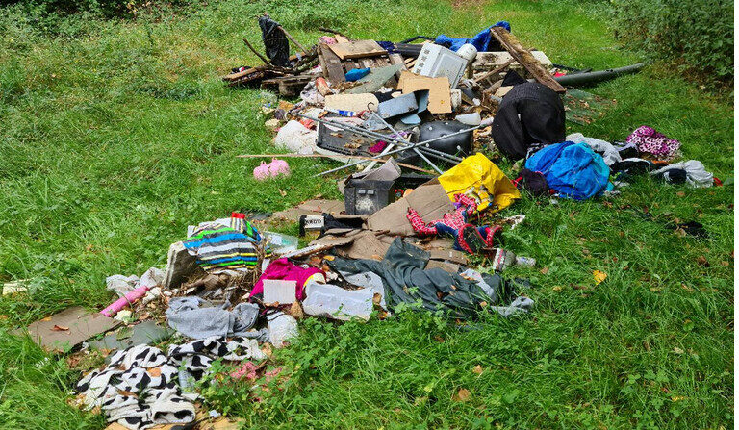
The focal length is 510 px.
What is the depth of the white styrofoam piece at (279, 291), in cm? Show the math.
Opposite edges: (262, 293), (296, 292)
True size ≈ 24.4 cm
Size in the image = sqrt((296 - 262)^2 + (293 - 292)^2) = 34 px
Distance from the camera = focal length * true size / size in the image = 510 * 24.4 / 34 = 366.0 cm
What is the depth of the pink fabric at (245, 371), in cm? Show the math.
Opposite edges: (230, 373), (256, 373)
True size ≈ 16.2 cm
Size in the image = 256 - 230 = 26 px
Distance from the camera = focal length * true size / size in the image = 510 * 16.2 / 26 = 317.8 cm
